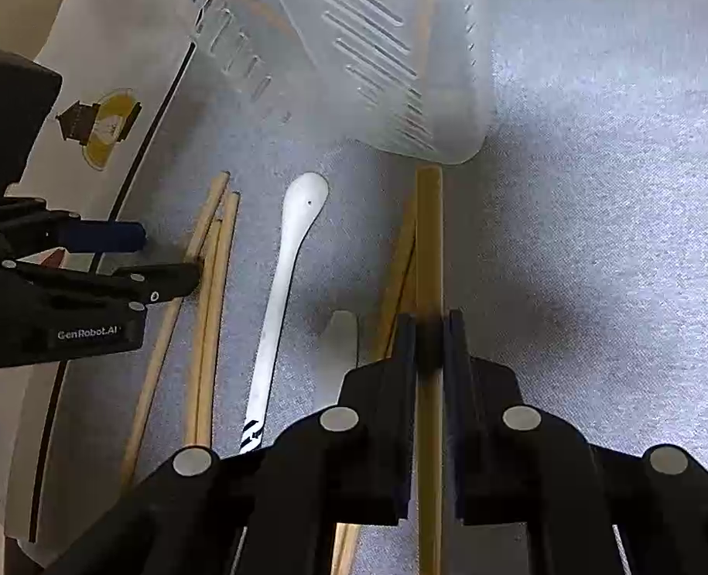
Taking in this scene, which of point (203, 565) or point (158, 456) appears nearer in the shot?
point (203, 565)

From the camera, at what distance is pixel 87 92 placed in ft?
0.96

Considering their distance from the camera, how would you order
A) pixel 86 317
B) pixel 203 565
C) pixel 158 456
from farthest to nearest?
pixel 158 456, pixel 86 317, pixel 203 565

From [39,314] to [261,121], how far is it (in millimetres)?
168

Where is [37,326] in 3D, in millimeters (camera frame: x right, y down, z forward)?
(-120, 19, 150)

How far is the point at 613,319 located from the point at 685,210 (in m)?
0.06

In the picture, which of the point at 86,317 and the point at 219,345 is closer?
the point at 86,317

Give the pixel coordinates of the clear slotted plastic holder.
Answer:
(396, 15)

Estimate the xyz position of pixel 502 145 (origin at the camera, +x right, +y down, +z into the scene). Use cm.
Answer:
(7.1, -6.7, 21.3)

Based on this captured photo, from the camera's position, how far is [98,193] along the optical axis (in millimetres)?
283

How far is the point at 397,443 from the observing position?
7.7 centimetres

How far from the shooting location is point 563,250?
19.0cm

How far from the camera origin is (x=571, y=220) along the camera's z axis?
191 millimetres

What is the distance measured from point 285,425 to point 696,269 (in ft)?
0.63

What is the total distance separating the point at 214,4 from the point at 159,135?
0.14 m

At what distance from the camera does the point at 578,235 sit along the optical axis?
0.19m

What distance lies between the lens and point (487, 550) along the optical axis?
168 millimetres

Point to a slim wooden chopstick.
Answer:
(428, 248)

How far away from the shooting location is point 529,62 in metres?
0.22
